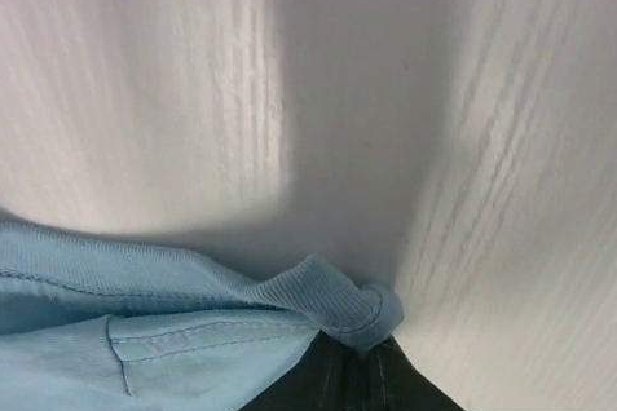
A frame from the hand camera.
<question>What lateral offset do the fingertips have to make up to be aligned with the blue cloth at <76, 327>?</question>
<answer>I'd say 7.2 cm to the left.</answer>
